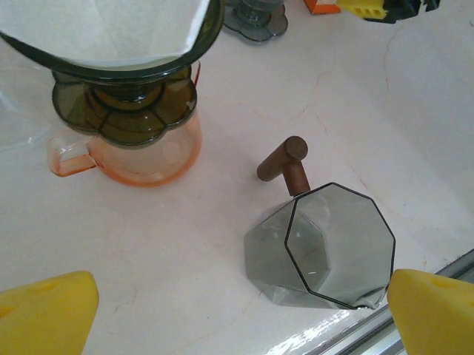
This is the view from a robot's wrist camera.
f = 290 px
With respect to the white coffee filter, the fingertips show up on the right side of the frame.
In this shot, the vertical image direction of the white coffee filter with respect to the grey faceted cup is up.
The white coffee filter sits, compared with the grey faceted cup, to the left in the photo.
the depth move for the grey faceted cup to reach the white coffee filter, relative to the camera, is closer
